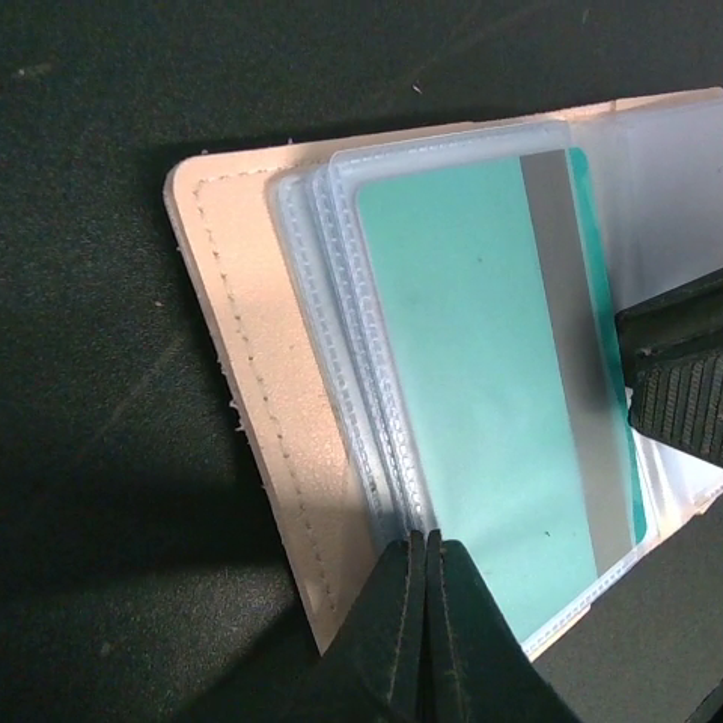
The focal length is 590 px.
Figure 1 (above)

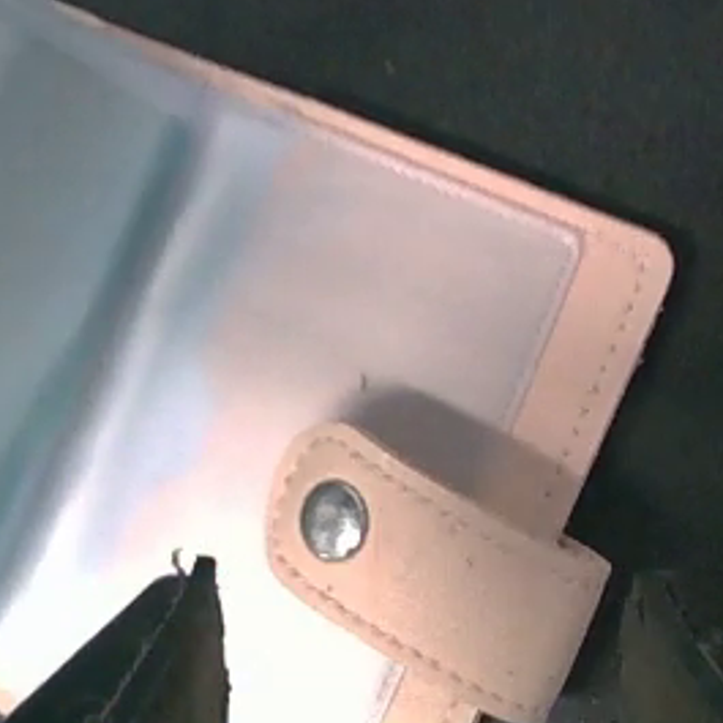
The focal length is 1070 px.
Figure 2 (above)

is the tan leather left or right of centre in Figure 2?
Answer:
Right
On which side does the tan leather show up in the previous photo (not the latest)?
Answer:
Left
